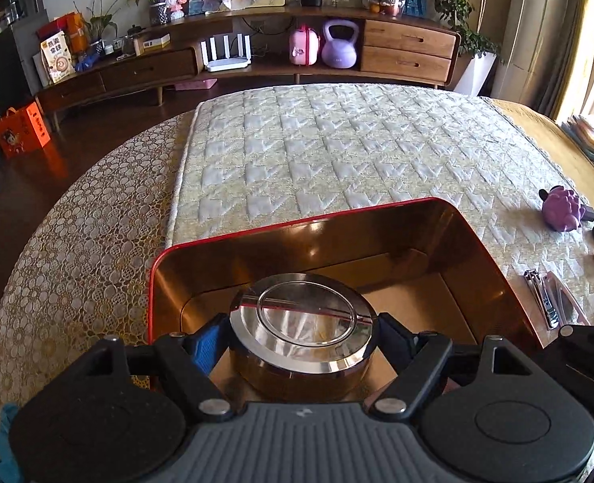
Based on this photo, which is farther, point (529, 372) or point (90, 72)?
point (90, 72)

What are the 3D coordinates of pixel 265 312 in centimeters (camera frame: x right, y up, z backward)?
(-1.4, -3.1, -13.0)

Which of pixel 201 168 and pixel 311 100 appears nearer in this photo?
pixel 201 168

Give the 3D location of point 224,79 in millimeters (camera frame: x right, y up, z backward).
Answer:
(-442, 976, -1588)

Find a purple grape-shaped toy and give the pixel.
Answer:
(563, 214)

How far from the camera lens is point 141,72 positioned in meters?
1.260

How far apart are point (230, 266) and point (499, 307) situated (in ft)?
0.524

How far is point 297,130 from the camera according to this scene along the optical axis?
1.092 ft

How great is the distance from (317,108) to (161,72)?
4.529 feet

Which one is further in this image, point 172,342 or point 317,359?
point 317,359

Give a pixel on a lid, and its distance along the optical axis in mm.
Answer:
(302, 316), 129 mm

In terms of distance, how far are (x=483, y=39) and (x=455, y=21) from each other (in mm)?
183

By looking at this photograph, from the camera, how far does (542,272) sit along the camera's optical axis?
0.208 metres

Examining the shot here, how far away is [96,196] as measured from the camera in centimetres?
28.1

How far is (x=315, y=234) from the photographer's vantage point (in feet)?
0.560

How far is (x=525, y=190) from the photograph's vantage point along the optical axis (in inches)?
11.06

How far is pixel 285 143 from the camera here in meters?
0.316

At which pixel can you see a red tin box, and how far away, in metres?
[503,280], 0.134 metres

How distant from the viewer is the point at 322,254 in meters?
0.190

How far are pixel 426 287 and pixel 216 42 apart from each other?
65.29 inches

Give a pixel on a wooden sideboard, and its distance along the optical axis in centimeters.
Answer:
(407,47), 120.9 centimeters
